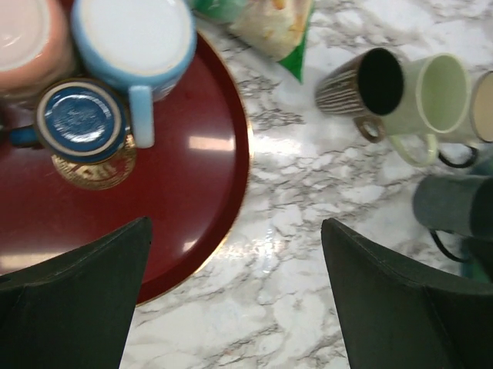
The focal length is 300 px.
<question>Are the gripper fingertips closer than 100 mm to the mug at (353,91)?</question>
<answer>No.</answer>
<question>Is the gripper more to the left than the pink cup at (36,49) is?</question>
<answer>No.</answer>
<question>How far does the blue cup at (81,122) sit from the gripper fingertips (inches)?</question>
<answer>5.5 in.</answer>
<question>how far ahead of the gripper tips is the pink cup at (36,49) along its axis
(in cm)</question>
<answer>10.4 cm.</answer>
